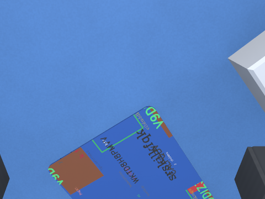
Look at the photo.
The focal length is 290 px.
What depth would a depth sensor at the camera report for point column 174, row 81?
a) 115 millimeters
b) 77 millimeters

a

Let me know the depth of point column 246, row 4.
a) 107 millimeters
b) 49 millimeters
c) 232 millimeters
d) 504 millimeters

a

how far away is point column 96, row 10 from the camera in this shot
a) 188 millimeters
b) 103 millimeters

b

